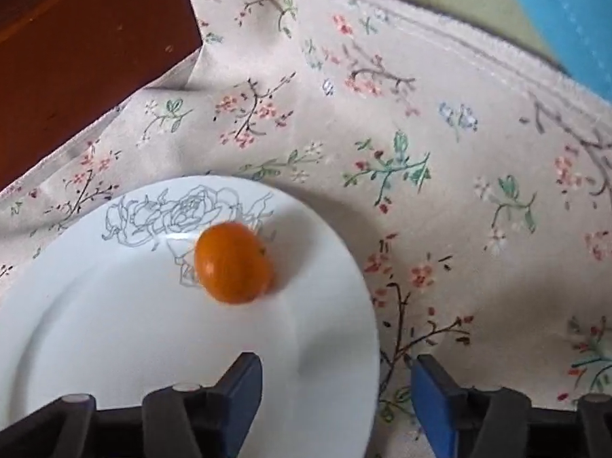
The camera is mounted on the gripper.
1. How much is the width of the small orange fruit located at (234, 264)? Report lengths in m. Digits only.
0.030
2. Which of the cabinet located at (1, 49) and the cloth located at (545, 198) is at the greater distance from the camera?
cabinet
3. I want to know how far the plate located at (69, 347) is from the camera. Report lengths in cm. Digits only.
20.9
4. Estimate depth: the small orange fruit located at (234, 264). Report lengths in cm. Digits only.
18.3
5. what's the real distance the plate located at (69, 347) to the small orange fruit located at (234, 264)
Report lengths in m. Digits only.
0.099
